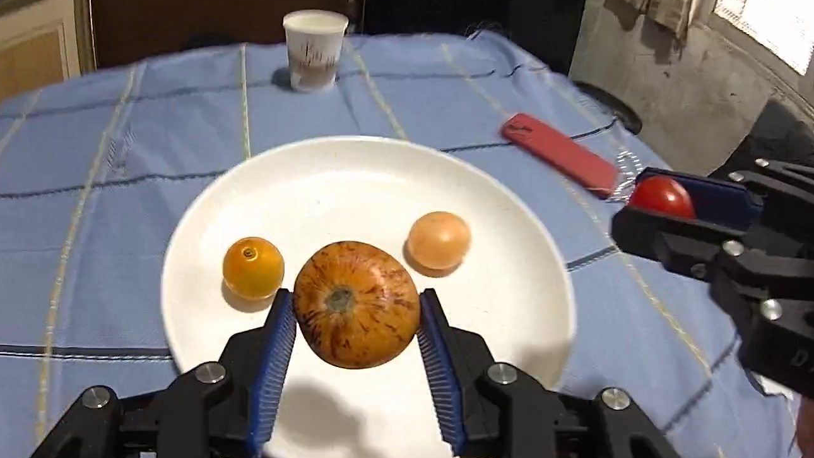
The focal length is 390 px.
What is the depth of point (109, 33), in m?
0.933
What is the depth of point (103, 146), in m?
0.339
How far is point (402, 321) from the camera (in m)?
0.106
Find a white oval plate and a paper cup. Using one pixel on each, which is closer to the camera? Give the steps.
White oval plate: at (344, 425), depth: about 17.9 cm
Paper cup: at (313, 31), depth: about 38.1 cm
Compare the depths: 17.9 < 38.1
Answer: white oval plate
